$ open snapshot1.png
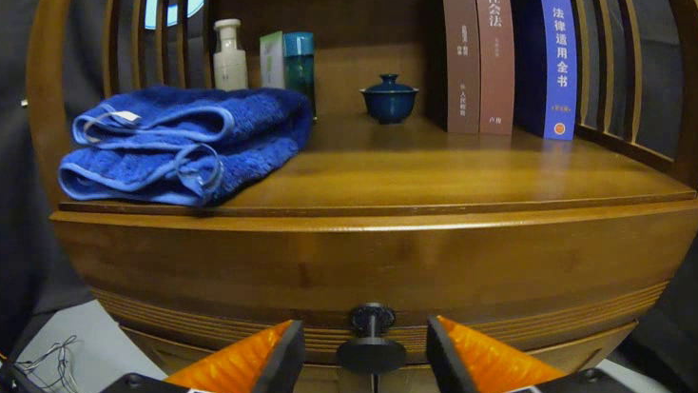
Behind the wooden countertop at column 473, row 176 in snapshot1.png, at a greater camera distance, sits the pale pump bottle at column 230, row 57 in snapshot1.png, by 0.155 meters.
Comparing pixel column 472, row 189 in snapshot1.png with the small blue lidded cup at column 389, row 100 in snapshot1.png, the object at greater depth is the small blue lidded cup at column 389, row 100 in snapshot1.png.
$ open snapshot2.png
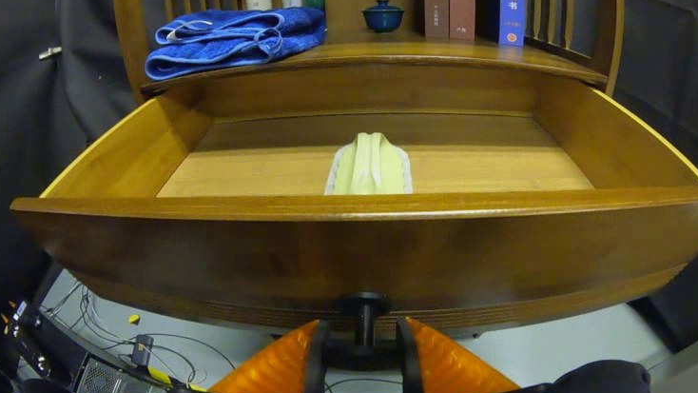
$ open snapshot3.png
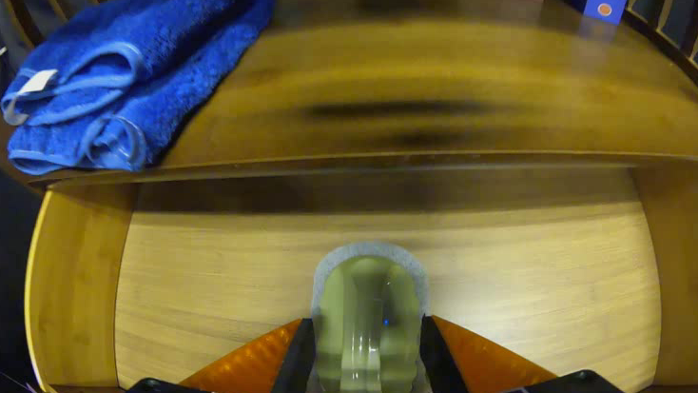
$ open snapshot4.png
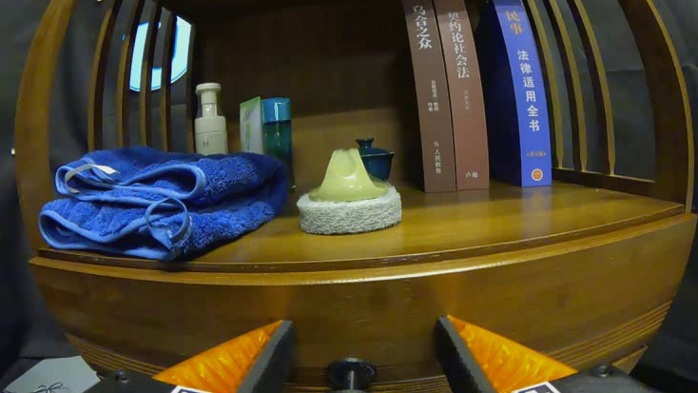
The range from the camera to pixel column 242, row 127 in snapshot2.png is 0.423 meters.
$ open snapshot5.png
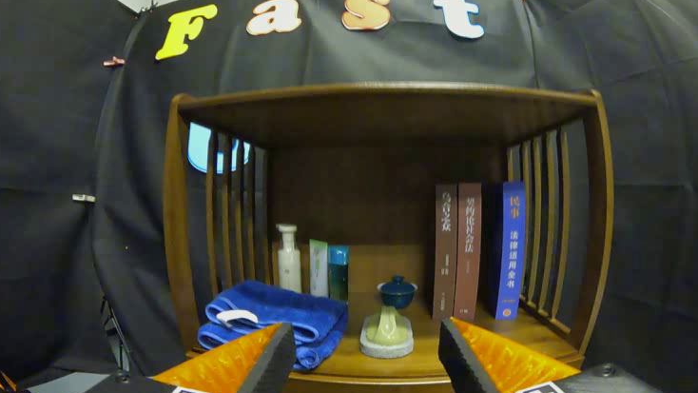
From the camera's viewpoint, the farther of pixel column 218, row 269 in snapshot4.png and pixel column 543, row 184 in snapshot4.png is pixel column 543, row 184 in snapshot4.png.
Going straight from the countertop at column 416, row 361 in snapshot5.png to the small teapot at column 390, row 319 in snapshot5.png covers 0.077 meters.
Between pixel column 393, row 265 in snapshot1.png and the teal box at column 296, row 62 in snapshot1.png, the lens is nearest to pixel column 393, row 265 in snapshot1.png.
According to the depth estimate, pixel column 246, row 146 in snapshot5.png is 0.619 meters from the camera.
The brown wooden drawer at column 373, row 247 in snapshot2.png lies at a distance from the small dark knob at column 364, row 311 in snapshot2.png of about 0.039 meters.
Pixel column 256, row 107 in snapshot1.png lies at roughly 0.199 meters from the camera.
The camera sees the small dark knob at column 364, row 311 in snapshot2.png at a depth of 0.127 meters.
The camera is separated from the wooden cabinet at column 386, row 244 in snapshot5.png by 0.661 meters.
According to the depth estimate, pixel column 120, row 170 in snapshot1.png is 0.167 meters from the camera.
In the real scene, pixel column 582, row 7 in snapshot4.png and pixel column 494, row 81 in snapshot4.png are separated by 0.168 meters, point to point.
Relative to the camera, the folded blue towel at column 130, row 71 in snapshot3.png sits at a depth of 0.100 meters.
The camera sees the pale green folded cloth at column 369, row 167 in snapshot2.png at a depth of 0.242 meters.
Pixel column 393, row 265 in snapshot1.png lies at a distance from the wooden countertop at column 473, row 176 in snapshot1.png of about 0.092 meters.
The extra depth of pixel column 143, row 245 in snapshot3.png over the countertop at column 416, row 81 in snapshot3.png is 0.117 meters.
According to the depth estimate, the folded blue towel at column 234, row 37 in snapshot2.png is 0.260 meters from the camera.
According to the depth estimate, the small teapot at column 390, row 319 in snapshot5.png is 0.390 meters from the camera.
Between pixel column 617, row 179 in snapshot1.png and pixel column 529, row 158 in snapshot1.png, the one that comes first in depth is pixel column 617, row 179 in snapshot1.png.
